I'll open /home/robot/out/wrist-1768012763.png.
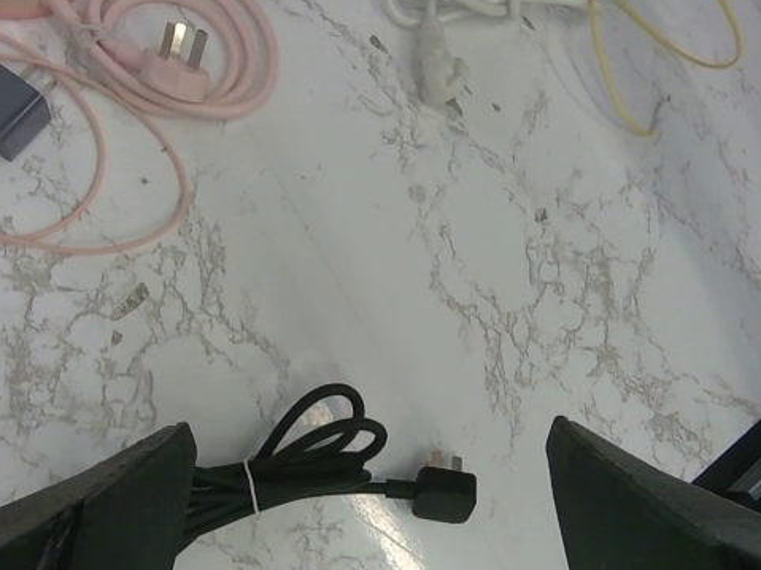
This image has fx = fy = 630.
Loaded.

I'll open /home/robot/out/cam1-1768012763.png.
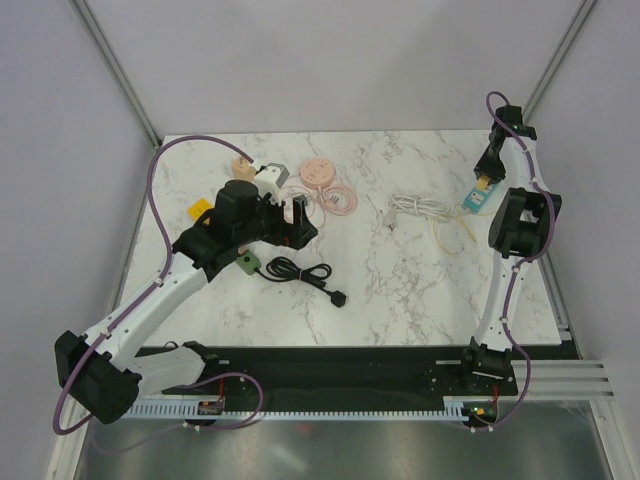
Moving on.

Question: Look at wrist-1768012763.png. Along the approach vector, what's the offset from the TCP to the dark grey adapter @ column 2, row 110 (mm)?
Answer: 213mm

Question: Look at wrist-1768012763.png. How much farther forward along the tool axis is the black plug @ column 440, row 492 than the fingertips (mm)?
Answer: 88mm

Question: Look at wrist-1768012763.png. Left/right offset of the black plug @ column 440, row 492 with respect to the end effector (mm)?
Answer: 39mm to the right

